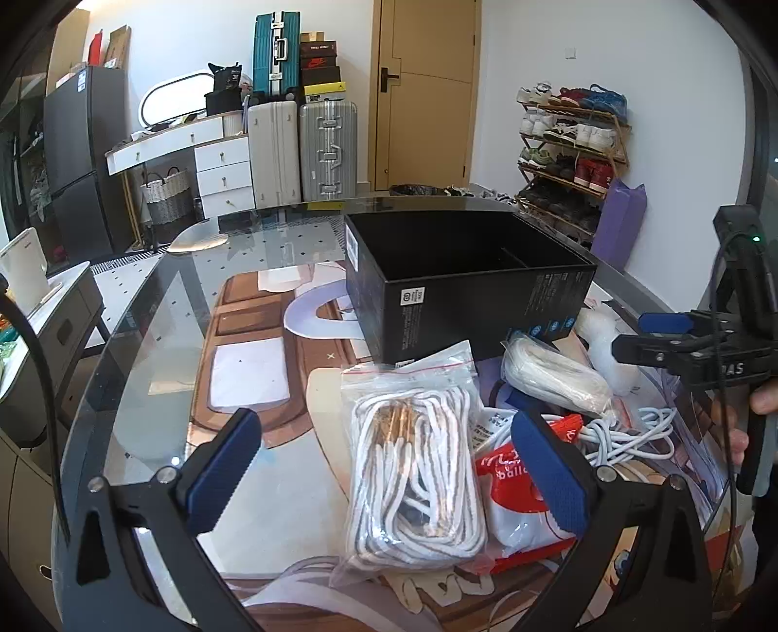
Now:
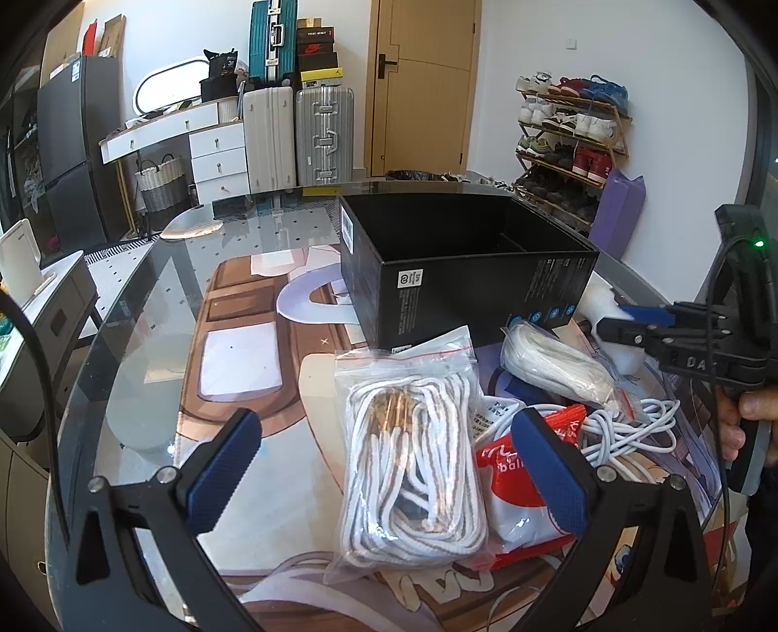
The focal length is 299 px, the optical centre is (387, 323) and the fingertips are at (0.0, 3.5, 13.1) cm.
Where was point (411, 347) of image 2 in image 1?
[414, 362]
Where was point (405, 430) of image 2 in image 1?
[408, 441]
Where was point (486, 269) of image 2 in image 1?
[486, 287]
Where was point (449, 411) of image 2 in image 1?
[450, 422]
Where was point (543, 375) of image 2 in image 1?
[542, 386]
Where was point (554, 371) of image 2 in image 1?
[552, 382]
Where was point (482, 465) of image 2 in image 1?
[481, 473]
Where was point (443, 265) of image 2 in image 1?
[444, 282]
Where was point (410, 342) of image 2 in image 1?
[413, 356]
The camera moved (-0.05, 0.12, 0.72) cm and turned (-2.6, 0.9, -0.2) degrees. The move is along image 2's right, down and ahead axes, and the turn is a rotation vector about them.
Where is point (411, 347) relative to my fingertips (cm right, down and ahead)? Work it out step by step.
Match in image 1: (414, 362)
Lens distortion: small
With the camera's turn undone = (414, 362) rotated by (2.6, -0.9, 0.2) degrees = (409, 348)
Disparity in x = 409 - 411 = -2 px, too small to triangulate
Depth: about 17.5 cm
Right of the camera = (x - centre x) * depth / focal length = (411 - 387) * 17.5 / 299 = 1.4 cm
Down from the camera = (y - centre y) * depth / focal length = (347 - 323) * 17.5 / 299 = 1.4 cm
From the fingertips = (right, down, depth) - fingertips = (1.4, 1.4, 17.5) - (0.0, 3.5, 13.1) = (1.4, -2.1, 4.4) cm
Between the fingers? no
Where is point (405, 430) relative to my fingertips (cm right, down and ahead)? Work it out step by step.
Match in image 1: (408, 441)
Lens distortion: small
With the camera's turn undone = (408, 441) rotated by (2.6, -0.9, 0.2) degrees = (403, 426)
Disparity in y = 426 - 430 = -4 px, too small to triangulate
Depth: about 12.3 cm
Right of the camera: about 0.8 cm
Down from the camera: about 4.6 cm
From the fingertips = (right, down, depth) - fingertips = (0.8, 4.6, 12.3) - (0.0, 3.5, 13.1) = (0.8, 1.1, -0.8) cm
Between the fingers? yes
